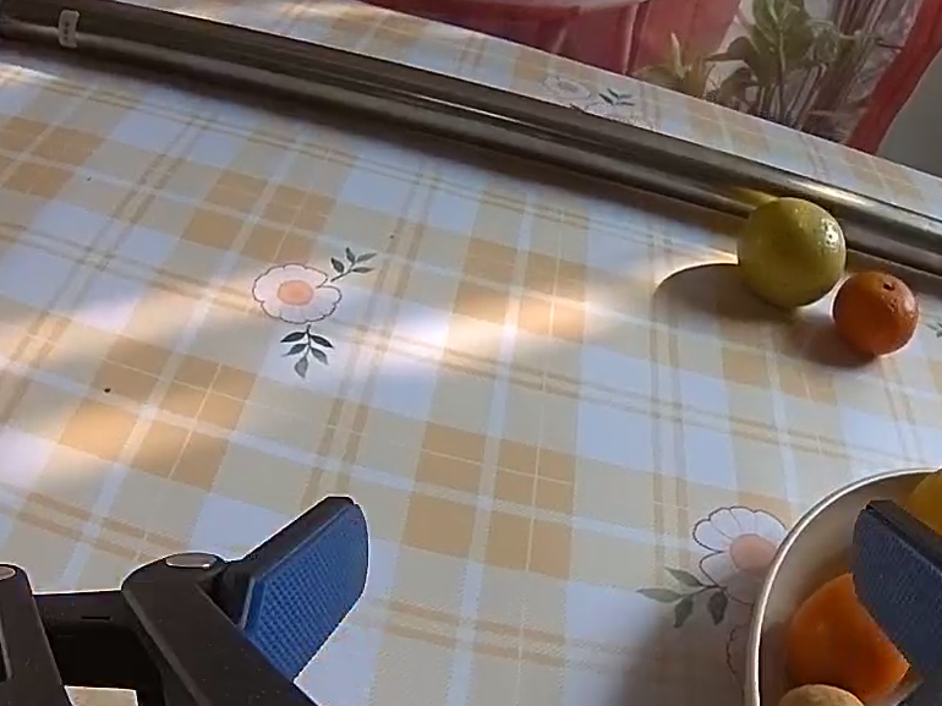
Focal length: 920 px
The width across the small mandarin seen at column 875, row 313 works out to 3.9cm.
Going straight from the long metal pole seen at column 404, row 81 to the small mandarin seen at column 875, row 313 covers 23.1cm.
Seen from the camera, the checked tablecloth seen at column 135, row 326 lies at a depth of 27.3cm.
